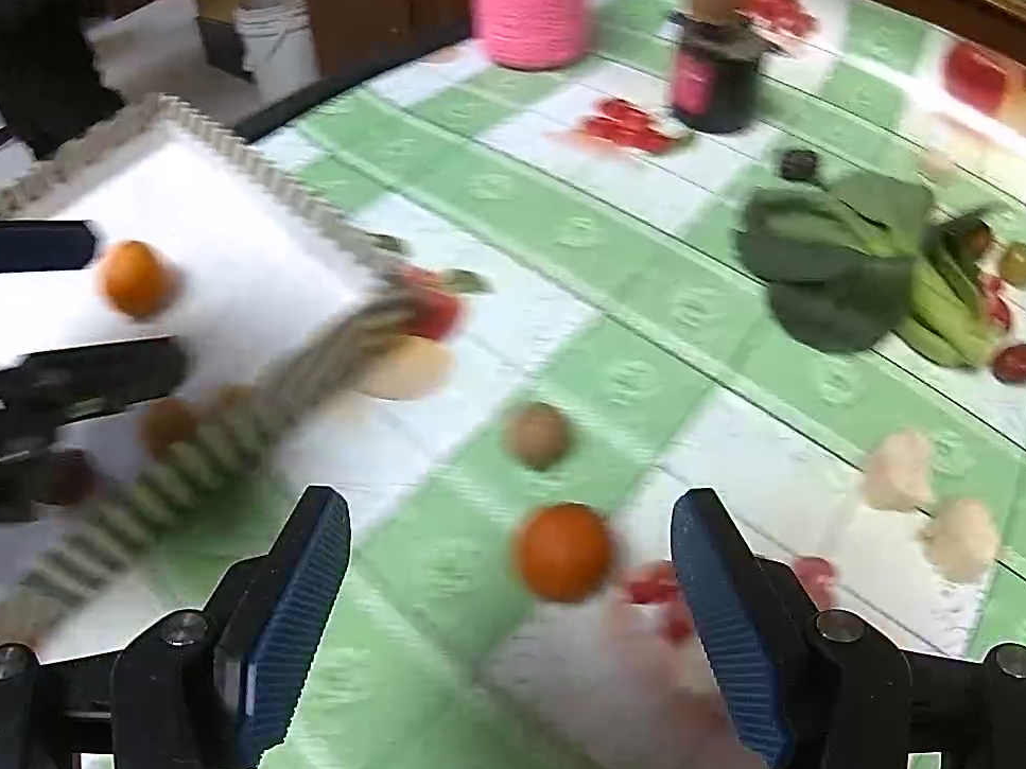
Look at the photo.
* **range to the loose orange at pixel x=560, y=552:** 18 centimeters.
* **point-to-point distance the brown round fruit at pixel x=538, y=434–the loose orange at pixel x=560, y=552:** 5 centimeters.
